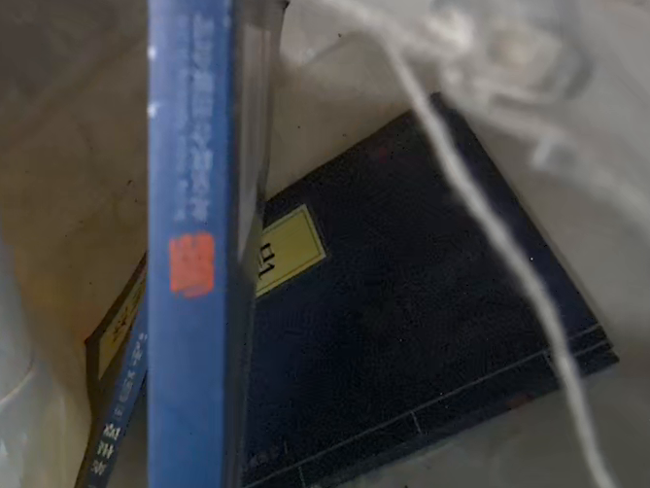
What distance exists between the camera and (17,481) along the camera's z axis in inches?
6.34

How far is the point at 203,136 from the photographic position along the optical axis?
0.206 ft

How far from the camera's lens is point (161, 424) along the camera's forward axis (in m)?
0.07

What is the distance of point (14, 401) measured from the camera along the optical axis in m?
0.15

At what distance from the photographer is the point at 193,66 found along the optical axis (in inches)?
2.35

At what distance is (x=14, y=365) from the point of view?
0.496 feet

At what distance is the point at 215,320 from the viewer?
2.82 inches

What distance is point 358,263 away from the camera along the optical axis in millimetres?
294
